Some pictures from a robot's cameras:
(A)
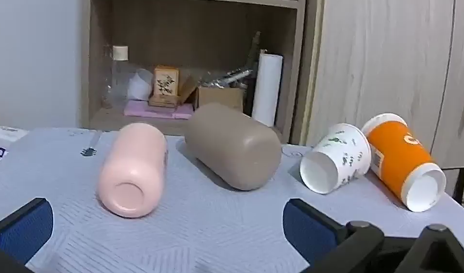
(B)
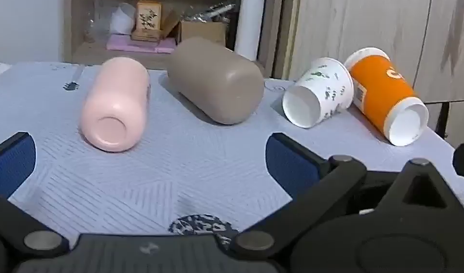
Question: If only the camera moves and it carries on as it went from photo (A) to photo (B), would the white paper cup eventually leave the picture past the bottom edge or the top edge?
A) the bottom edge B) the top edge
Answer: B)

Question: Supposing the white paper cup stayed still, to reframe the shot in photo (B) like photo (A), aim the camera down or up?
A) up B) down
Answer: A)

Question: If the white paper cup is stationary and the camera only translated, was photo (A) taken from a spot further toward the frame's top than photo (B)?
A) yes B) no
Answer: A)

